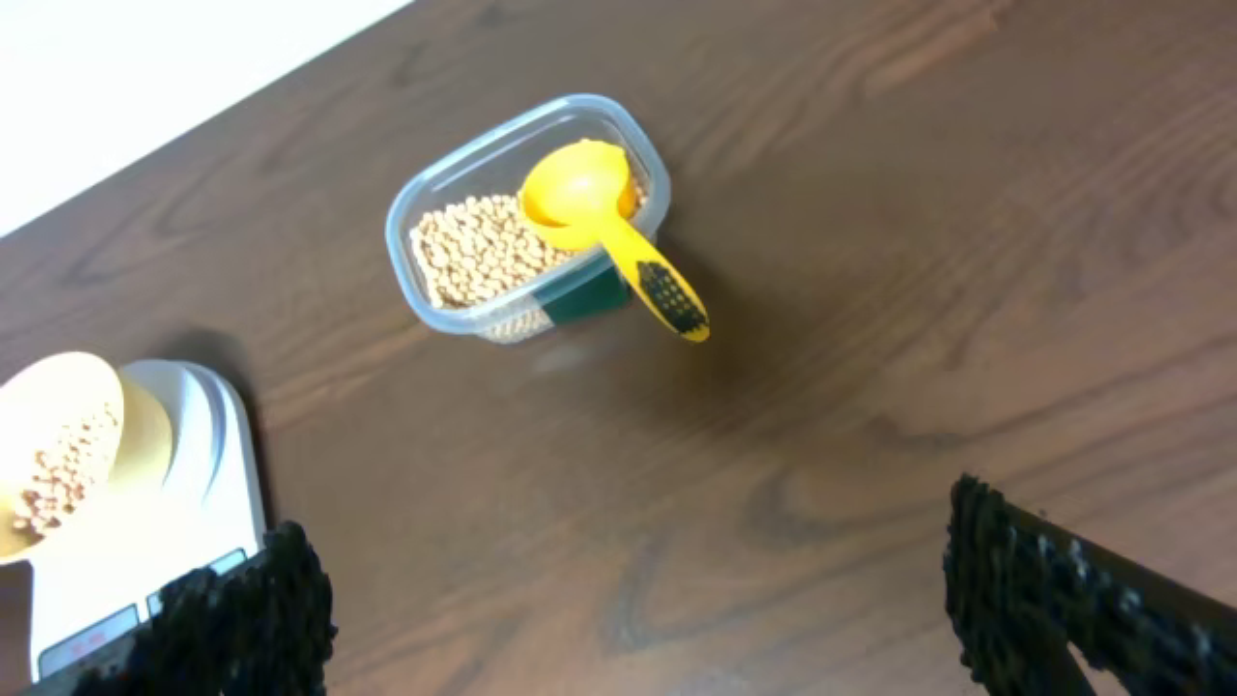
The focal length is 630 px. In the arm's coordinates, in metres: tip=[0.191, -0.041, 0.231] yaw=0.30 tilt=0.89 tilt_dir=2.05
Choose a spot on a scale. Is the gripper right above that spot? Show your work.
Scale: pixel (97, 586)
Where the gripper would land: (720, 621)
Error right in the image ≈ -0.366 m
Error up in the image ≈ 0.016 m
Image right, in the arm's axes = (cos(yaw), sin(yaw)) = (cos(0.30), sin(0.30)) = (0.955, 0.296)
Image up, in the arm's axes = (-sin(yaw), cos(yaw)) = (-0.296, 0.955)
Move = error right × image right + error up × image up = -0.366 × (0.955, 0.296) + 0.016 × (-0.296, 0.955) = (-0.354, -0.093) m
Target = tip + move = (0.191, -0.041) + (-0.354, -0.093) = (-0.163, -0.134) m
Distance to move = √((-0.354)² + (-0.093)²) = 0.366 m
Lined up (within 0.02 m)? 0.366 ≥ 0.02, so no
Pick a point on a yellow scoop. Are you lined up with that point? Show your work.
Yellow scoop: pixel (576, 196)
Where the gripper would land: (720, 621)
Error right in the image ≈ -0.064 m
Error up in the image ≈ 0.225 m
Image right, in the arm's axes = (cos(yaw), sin(yaw)) = (cos(0.30), sin(0.30)) = (0.955, 0.296)
Image up, in the arm's axes = (-sin(yaw), cos(yaw)) = (-0.296, 0.955)
Move = error right × image right + error up × image up = -0.064 × (0.955, 0.296) + 0.225 × (-0.296, 0.955) = (-0.128, 0.196) m
Target = tip + move = (0.191, -0.041) + (-0.128, 0.196) = (0.063, 0.155) m
Distance to move = √((-0.128)² + 0.196²) = 0.234 m
Lined up (within 0.02 m)? 0.234 ≥ 0.02, so no
